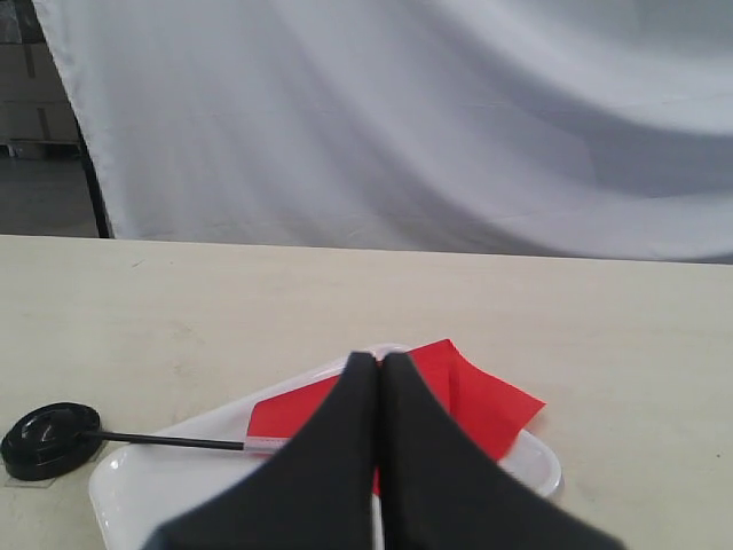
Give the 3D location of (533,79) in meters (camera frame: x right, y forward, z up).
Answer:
(0.347, 1.174, 0.359)

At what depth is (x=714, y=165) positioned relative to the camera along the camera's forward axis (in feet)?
4.01

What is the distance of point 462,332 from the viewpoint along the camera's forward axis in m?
0.55

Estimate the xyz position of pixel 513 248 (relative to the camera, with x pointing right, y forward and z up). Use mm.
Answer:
(340, 1292, 12)

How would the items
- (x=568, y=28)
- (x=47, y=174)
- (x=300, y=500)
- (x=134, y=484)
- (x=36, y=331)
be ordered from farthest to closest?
(x=47, y=174), (x=568, y=28), (x=36, y=331), (x=134, y=484), (x=300, y=500)

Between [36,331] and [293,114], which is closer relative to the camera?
[36,331]

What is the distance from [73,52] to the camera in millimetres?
1162

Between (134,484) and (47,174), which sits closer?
(134,484)

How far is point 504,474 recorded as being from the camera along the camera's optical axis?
7.3cm

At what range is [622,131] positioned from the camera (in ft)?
3.96

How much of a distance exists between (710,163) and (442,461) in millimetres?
1375

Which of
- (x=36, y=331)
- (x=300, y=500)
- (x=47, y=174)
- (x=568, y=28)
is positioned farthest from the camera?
(x=47, y=174)

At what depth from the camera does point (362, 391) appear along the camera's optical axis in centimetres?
9.6

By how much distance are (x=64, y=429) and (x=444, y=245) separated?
38.71 inches

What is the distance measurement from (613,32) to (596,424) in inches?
38.88

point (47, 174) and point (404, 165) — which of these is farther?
point (47, 174)

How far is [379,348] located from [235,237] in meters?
0.88

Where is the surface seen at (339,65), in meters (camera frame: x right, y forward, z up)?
(-0.053, 1.165, 0.385)

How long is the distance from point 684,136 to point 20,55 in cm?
352.9

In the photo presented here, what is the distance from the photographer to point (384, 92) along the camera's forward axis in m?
1.18

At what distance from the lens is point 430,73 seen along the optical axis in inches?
46.17

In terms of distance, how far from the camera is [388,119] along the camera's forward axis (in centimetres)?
119.9

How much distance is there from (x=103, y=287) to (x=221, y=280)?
130mm
